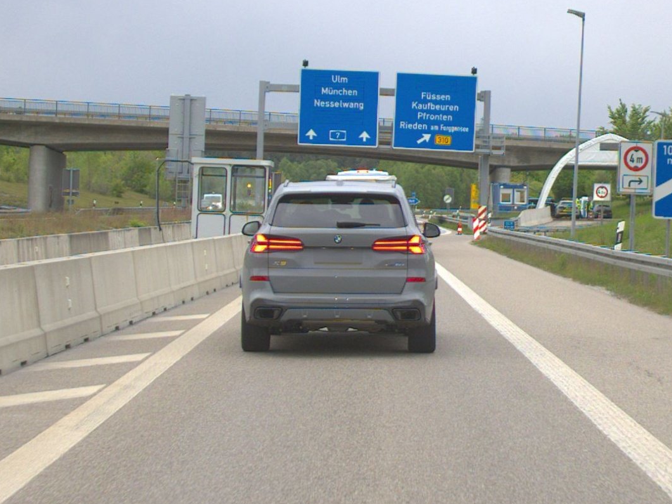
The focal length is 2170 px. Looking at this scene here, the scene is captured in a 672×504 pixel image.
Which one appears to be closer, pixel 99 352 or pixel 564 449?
pixel 564 449

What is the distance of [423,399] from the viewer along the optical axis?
17094mm

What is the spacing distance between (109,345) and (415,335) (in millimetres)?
3525

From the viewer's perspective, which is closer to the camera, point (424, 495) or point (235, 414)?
point (424, 495)

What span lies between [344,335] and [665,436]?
7.07 m

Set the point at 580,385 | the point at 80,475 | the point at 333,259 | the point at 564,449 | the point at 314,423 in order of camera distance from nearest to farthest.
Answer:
the point at 80,475
the point at 564,449
the point at 314,423
the point at 580,385
the point at 333,259

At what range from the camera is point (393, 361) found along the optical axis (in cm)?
2113

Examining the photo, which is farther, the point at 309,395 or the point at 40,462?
the point at 309,395

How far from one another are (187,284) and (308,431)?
16857 millimetres

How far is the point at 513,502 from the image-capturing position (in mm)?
11244

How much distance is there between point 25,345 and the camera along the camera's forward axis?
19.2m

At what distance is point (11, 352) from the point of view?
61.0 feet

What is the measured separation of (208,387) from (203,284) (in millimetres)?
15514

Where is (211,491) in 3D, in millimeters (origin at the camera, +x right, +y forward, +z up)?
(-666, 11675, -1271)

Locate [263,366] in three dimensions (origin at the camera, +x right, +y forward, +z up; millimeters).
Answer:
(-685, 20540, -1075)

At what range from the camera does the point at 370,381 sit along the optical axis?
61.4ft

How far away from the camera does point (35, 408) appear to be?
16.0m

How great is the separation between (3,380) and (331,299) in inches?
148

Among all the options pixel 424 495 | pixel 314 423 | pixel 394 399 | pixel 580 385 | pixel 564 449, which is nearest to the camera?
pixel 424 495

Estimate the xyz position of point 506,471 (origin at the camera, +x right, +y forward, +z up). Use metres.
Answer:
(0.99, 12.60, -1.26)

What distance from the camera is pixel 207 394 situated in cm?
1744

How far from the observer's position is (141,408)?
16211 millimetres

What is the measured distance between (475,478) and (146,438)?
2.78 meters
